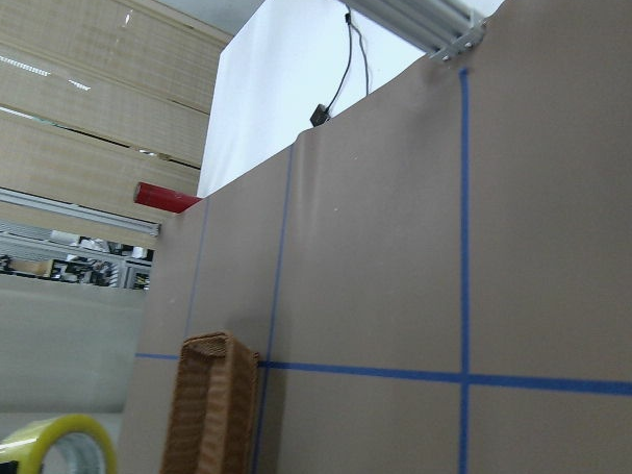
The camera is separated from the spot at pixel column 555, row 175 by forty-five centimetres.
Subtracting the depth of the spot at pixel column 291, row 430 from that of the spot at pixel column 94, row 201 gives one hundred eleven centimetres.
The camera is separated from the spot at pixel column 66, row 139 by one hundred seventy-seven centimetres.
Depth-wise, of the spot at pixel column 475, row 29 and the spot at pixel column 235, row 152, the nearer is the spot at pixel column 475, row 29.
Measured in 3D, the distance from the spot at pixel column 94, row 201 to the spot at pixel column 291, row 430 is one hundred forty-three centimetres.
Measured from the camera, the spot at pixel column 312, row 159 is eighty-three centimetres away.
